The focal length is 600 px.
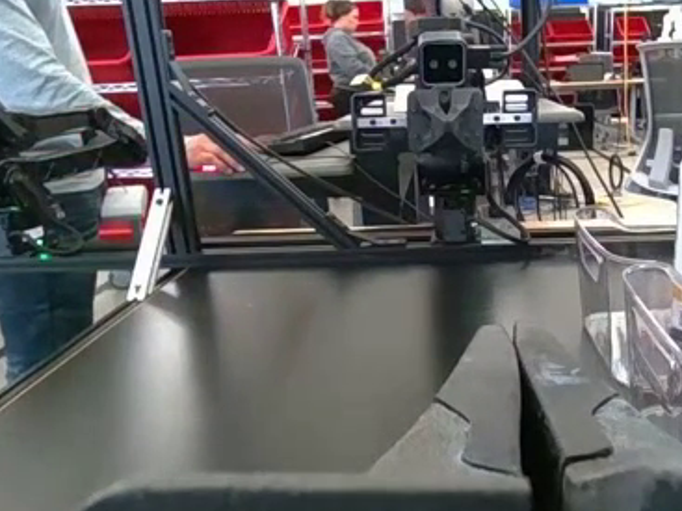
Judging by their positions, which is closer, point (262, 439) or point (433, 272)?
point (262, 439)

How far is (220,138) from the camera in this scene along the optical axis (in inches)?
30.91

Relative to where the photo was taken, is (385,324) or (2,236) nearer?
(385,324)

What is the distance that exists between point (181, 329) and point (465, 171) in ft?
1.213

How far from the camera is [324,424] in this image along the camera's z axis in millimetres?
445

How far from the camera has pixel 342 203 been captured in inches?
46.48

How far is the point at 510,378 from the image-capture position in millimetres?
80

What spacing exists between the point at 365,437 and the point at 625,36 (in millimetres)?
5418

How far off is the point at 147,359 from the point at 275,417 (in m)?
0.177

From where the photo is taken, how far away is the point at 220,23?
2526 millimetres

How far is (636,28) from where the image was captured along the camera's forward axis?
489.5cm

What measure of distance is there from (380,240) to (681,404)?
556 millimetres

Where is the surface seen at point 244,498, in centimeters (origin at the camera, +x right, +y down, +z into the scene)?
(-0.5, 1.4, 3.6)

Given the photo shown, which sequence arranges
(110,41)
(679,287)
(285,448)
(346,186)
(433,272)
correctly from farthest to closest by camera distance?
1. (110,41)
2. (346,186)
3. (433,272)
4. (679,287)
5. (285,448)

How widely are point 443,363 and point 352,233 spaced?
32.5 cm

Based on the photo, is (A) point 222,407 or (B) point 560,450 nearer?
(B) point 560,450

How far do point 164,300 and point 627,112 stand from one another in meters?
5.125

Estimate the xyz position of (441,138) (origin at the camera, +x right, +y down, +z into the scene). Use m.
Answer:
(0.096, -0.110, 0.560)

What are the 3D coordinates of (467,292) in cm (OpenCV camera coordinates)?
(14.2, 4.1, 65.9)

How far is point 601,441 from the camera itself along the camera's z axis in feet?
0.201

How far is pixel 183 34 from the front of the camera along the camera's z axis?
2.565 m

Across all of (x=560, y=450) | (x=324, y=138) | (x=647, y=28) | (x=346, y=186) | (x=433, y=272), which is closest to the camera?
(x=560, y=450)

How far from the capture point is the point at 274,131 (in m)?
2.303
